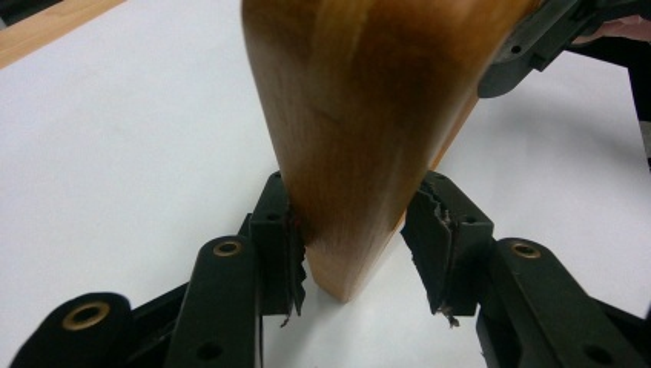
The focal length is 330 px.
> How far apart are the spot at pixel 31,74 and the spot at pixel 117,36 in real space, point to point?
1: 78 mm 2: 231 mm 3: 161 mm 4: 112 mm
1
> How far from the camera would you say the spot at pixel 79,247 is?
1: 118 mm 2: 75 mm 3: 288 mm 4: 184 mm
4
> Is it the spot at pixel 553,108 or the spot at pixel 46,192 that's farther from the camera?
1: the spot at pixel 46,192 2: the spot at pixel 553,108
2
> Distance of the spot at pixel 117,36 from the lens?
1: 538 mm 2: 311 mm 3: 932 mm
2
> The spot at pixel 154,230 from the spot at pixel 79,247, distance?
1: 39 mm 2: 75 mm
1
> Depth reading at the spot at pixel 232,258?
1: 69 mm 2: 135 mm
1
> Does the spot at pixel 154,230 fall at a range of less than 390 mm from the camera?
1: Yes 2: No
1
> Depth to the spot at pixel 31,74, please.
1: 270 mm 2: 500 mm
1
